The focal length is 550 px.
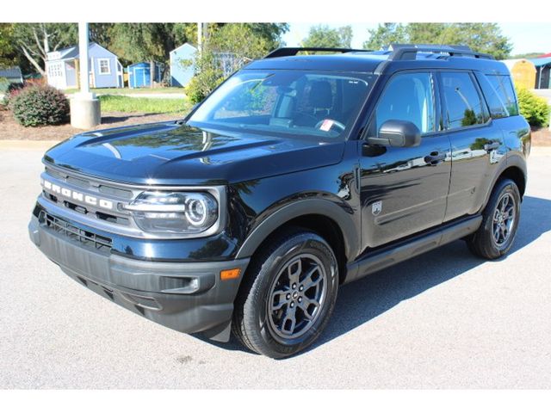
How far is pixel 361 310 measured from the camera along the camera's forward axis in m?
4.38

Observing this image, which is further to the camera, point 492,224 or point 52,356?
point 492,224

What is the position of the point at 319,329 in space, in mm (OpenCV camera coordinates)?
(303, 839, 3770)

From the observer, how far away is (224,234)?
3057 mm

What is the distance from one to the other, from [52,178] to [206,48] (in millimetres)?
12604

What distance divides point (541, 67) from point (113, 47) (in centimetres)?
4350

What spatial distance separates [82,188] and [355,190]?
1.77 metres

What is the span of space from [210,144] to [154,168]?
657 mm

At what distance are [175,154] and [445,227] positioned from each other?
2.59 meters

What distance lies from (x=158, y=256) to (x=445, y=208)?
2682mm

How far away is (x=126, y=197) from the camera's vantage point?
3125mm

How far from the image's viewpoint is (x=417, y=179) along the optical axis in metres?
4.26

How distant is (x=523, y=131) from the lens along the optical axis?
574 centimetres

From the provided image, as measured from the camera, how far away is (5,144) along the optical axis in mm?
12602

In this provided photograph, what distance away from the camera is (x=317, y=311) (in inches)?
148

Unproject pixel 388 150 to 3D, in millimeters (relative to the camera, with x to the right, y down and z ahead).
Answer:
(824, -411, 4012)

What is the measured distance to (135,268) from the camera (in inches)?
119

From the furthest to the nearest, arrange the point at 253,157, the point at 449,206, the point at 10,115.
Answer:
the point at 10,115, the point at 449,206, the point at 253,157

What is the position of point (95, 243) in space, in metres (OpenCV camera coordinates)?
(-1.07, 0.22, 3.27)

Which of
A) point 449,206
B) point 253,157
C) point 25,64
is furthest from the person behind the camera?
point 25,64

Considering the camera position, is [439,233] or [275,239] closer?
[275,239]

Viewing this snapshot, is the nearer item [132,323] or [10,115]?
[132,323]

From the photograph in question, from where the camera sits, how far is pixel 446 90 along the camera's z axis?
4707mm
